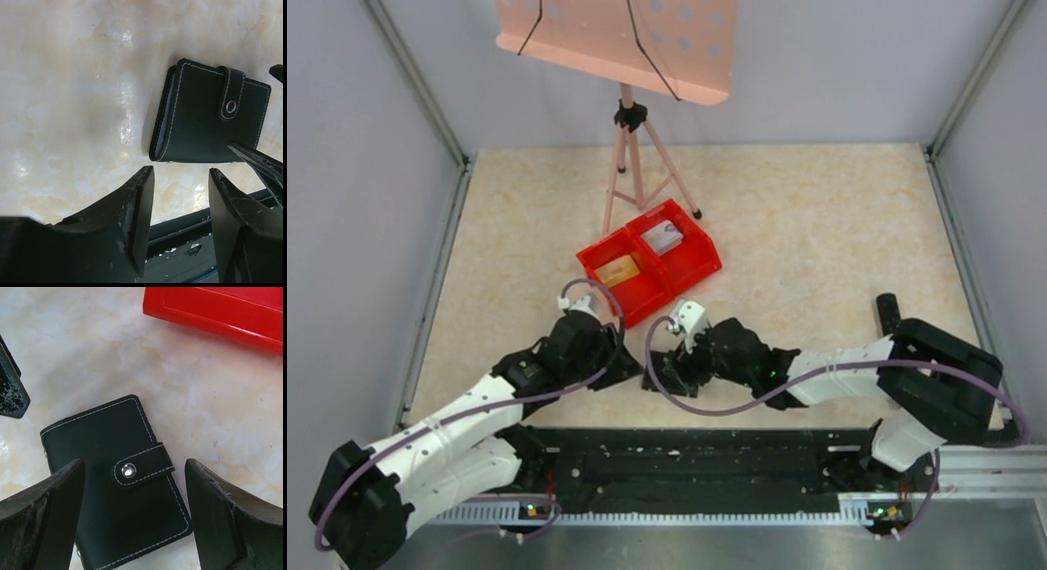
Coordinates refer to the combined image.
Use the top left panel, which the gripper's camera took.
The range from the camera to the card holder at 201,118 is nineteen centimetres.
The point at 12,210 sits seventeen centimetres from the camera.
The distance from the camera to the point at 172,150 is nineteen centimetres.
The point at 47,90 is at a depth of sixteen centimetres.
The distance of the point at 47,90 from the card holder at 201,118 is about eleven centimetres.
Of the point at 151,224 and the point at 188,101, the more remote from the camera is the point at 151,224.
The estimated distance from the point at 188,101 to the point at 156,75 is three centimetres.
